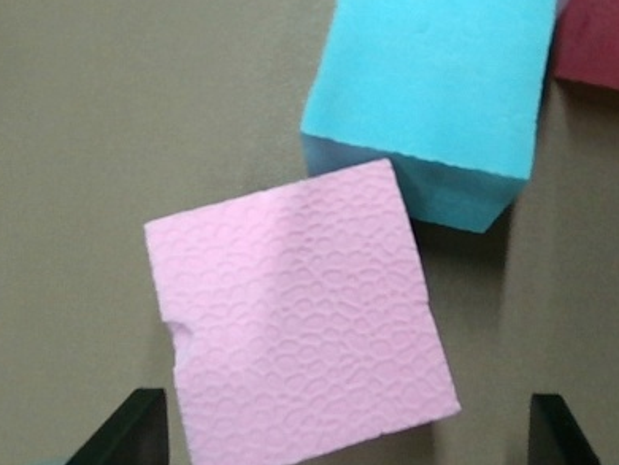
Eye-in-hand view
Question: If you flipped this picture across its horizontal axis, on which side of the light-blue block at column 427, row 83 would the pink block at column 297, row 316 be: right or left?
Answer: Left.

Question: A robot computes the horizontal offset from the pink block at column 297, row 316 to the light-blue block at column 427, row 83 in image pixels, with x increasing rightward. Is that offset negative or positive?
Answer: Positive.

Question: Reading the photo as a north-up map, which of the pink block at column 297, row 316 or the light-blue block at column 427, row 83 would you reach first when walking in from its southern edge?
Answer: The pink block.

